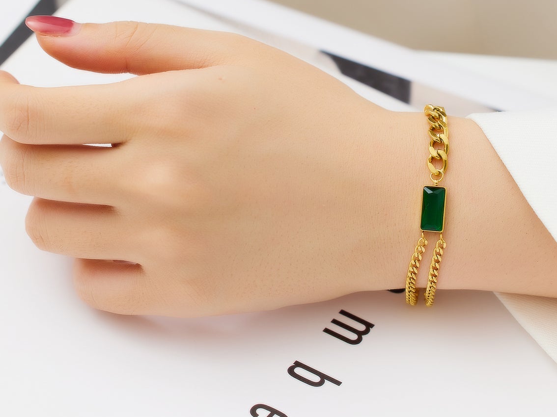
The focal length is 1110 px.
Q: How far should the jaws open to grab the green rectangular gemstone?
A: 0.6 cm
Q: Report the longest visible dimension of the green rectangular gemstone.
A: 1.3 cm
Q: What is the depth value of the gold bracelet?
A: 32.6 cm
